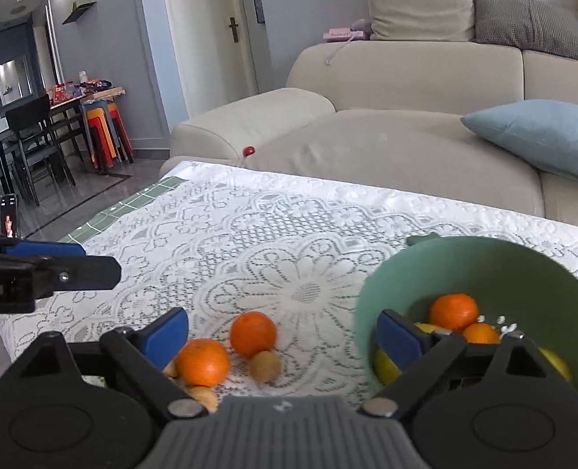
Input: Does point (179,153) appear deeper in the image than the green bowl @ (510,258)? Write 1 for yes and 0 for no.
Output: 1
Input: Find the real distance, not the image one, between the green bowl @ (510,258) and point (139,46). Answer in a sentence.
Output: Between the green bowl @ (510,258) and point (139,46), the distance is 2.662 m.
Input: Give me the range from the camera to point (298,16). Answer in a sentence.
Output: The camera depth at point (298,16) is 1.393 m.
